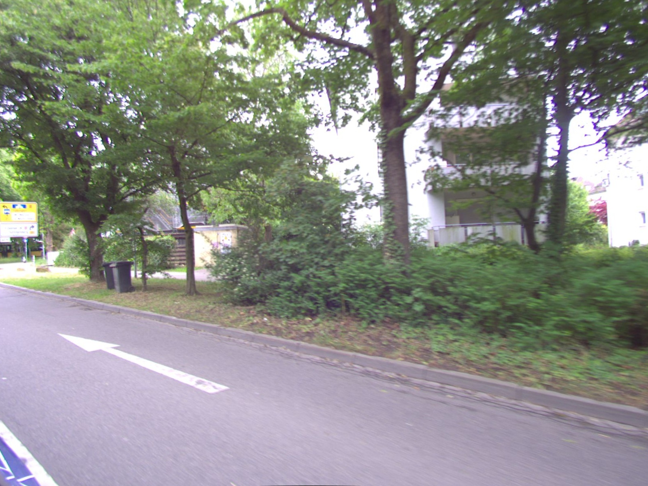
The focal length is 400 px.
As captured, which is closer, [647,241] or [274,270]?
[274,270]

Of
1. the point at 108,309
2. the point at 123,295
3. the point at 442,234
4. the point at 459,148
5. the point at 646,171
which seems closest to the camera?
the point at 459,148

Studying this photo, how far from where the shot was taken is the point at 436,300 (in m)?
5.58

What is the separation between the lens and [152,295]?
39.7ft

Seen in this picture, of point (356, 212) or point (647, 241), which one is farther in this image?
point (647, 241)

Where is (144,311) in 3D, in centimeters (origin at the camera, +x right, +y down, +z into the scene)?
(-434, 161, 966)

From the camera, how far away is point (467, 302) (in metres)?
5.47

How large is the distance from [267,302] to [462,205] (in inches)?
165

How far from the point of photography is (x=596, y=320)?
4411mm

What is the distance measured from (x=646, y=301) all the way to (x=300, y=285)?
4.62m

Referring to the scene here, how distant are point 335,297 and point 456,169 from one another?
139 inches

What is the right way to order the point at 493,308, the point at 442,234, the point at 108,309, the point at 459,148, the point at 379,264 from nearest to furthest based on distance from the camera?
the point at 493,308 → the point at 379,264 → the point at 459,148 → the point at 108,309 → the point at 442,234

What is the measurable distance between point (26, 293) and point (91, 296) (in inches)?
179

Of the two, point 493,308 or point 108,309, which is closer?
point 493,308

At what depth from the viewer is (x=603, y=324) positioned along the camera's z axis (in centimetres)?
422

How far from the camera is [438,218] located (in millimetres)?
20067

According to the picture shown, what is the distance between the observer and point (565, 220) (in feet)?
20.5

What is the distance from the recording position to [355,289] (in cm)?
635

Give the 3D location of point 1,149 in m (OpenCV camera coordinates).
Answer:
(-11.95, -3.36, 14.65)

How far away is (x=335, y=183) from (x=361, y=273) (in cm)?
309

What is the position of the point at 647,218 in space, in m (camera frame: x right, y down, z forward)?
(23.69, -1.72, 30.21)

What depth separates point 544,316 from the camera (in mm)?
4938

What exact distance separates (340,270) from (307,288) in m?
0.70
